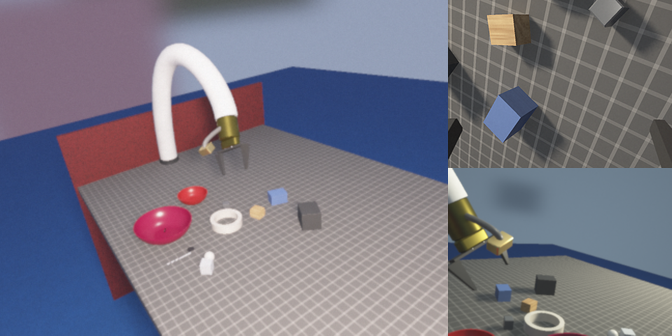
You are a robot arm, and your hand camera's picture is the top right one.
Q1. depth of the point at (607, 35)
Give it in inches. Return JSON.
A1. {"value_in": 8}

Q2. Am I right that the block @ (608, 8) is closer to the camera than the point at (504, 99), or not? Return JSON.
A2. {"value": true}

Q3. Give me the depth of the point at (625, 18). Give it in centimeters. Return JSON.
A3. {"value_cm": 18}

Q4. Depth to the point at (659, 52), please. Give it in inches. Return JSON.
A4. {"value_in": 7}

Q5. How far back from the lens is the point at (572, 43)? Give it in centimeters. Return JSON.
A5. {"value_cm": 21}

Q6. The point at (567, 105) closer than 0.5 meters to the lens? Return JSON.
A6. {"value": true}

